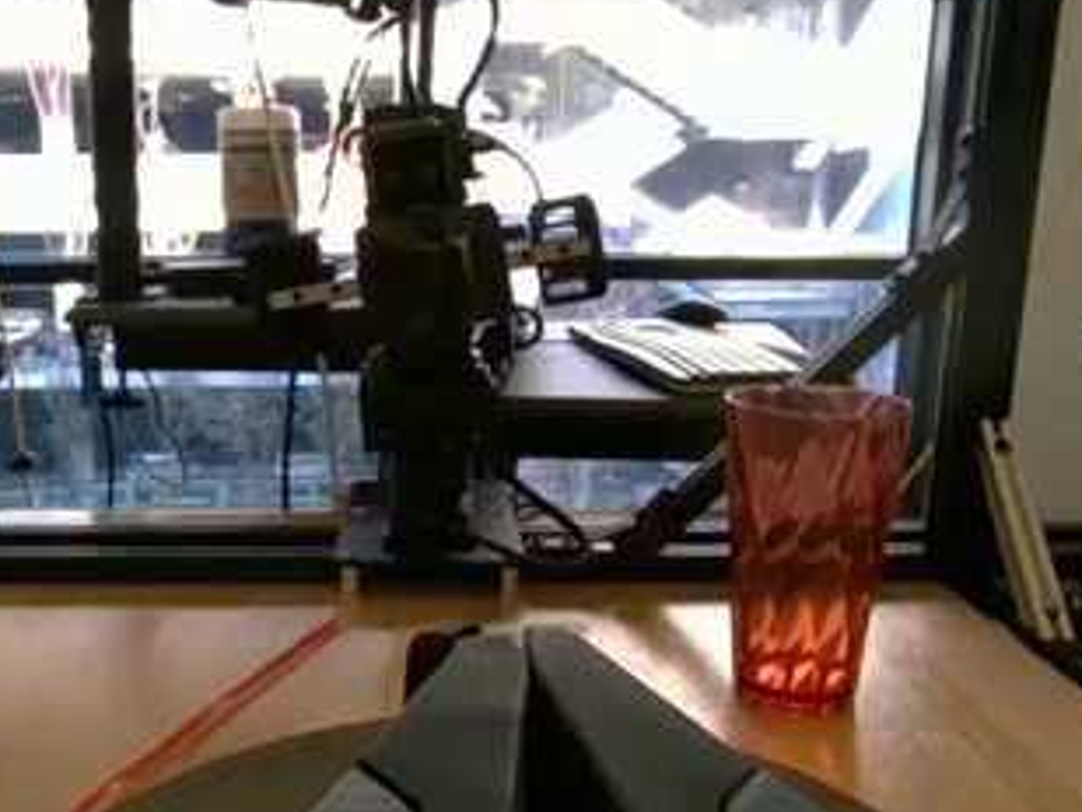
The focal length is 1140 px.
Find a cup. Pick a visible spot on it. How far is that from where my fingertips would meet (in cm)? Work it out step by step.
Where the fingertips would meet: at (521, 675), depth ≈ 11.0 cm
Cup: at (814, 435), depth ≈ 56.2 cm
Forward = object depth - fingertip depth = 56.2 - 11.0 = 45.2 cm
Right of the fingertips ≈ 18.7 cm
Down from the fingertips ≈ -4.0 cm
Distance = √(forward² + right² + down²) = √(45.2² + 18.7² + (-4.0)²) = 49.1 cm
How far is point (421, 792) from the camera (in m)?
0.070
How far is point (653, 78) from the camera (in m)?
3.164
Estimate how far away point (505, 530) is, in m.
0.795
